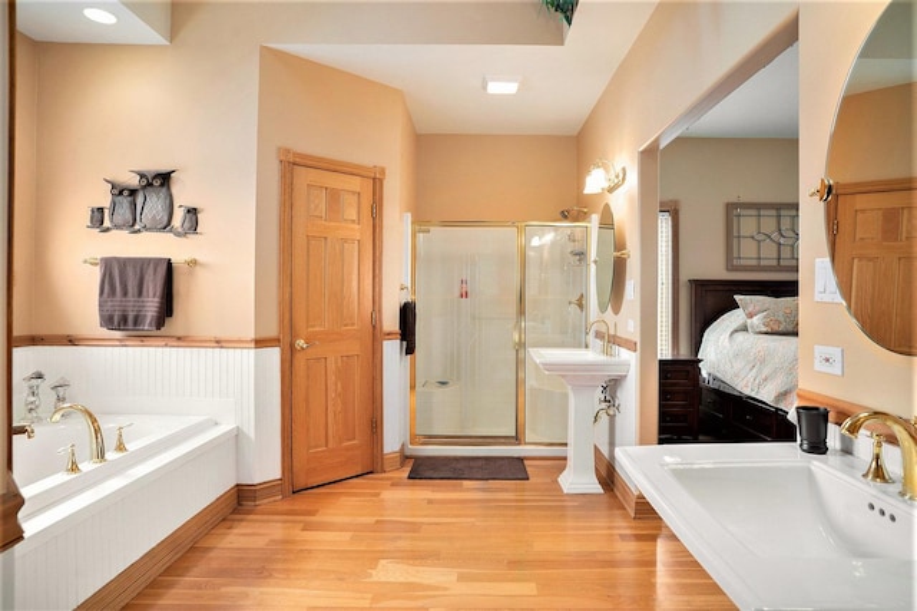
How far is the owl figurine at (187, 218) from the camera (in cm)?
310.7
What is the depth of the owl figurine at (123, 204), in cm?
310.5
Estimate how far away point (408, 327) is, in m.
3.896
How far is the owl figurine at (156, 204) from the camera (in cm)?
310.2
